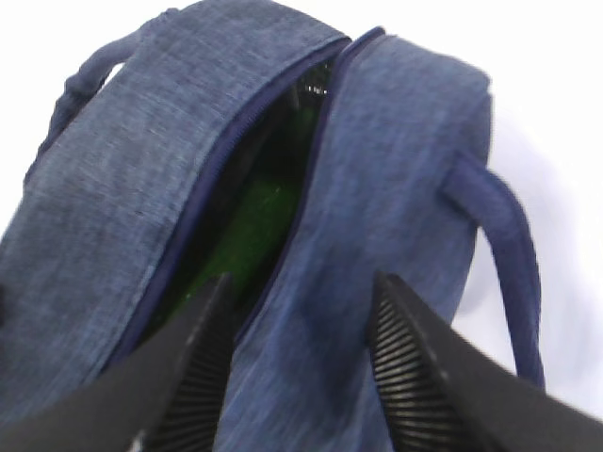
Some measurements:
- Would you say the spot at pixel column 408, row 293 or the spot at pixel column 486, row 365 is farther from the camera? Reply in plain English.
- For the spot at pixel column 408, row 293 versus the spot at pixel column 486, row 365, the deeper object is the spot at pixel column 408, row 293.
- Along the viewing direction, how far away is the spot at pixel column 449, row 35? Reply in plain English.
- The picture puts the spot at pixel column 449, row 35 at a depth of 37.8cm.
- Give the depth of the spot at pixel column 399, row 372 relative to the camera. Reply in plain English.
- By my estimate, the spot at pixel column 399, row 372 is 9.5cm from the camera.
